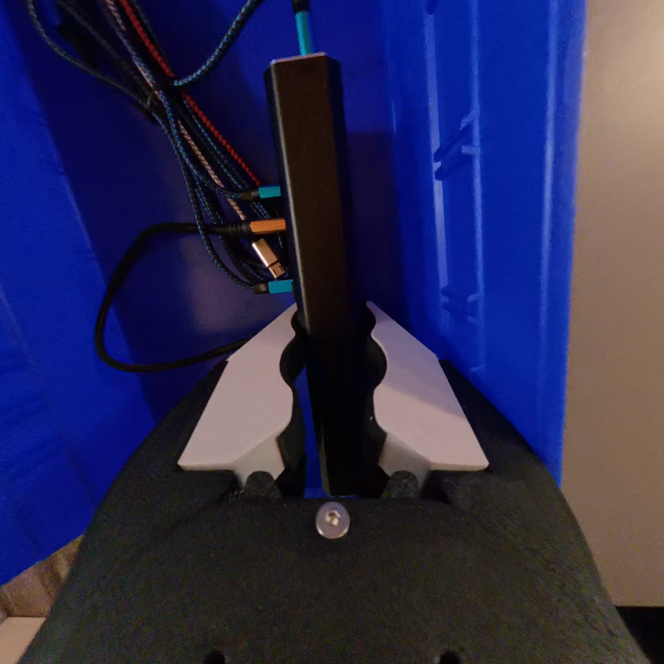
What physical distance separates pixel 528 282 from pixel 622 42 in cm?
15.4

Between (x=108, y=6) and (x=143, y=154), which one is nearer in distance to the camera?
(x=108, y=6)

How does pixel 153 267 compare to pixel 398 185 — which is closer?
pixel 398 185

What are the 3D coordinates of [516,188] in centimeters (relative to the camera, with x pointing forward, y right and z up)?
(6.1, 4.1, 3.2)

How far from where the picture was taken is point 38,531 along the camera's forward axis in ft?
0.435

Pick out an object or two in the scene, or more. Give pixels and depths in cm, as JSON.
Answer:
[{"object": "black hub", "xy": [312, 201], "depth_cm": 9.4}, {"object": "blue bin", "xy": [467, 180], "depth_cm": 7.9}]

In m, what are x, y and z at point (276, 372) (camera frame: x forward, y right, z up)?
(0.090, -0.018, -0.013)

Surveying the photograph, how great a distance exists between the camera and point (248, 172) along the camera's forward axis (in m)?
0.134

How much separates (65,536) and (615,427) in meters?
0.310

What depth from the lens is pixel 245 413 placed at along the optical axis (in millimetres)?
76

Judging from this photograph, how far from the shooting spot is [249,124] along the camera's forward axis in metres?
0.142

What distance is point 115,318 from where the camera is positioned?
6.83 inches

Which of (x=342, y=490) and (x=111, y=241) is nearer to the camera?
(x=342, y=490)

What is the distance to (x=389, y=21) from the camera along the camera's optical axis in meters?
0.122

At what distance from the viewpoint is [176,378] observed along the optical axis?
18.0 centimetres

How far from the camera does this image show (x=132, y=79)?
0.376 ft

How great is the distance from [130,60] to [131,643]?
7.57 inches
